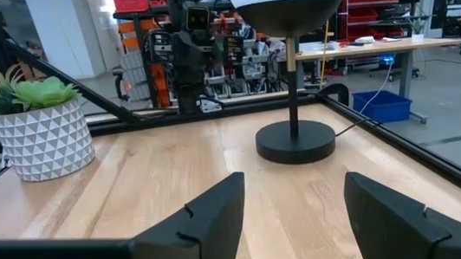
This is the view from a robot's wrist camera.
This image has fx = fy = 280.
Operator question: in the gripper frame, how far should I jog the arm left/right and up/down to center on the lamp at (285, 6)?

Right 0.6 in and up 3.4 in.

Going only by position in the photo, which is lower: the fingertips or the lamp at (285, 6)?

The fingertips.

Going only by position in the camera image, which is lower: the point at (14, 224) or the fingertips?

The point at (14, 224).

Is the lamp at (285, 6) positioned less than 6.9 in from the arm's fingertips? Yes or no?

No.

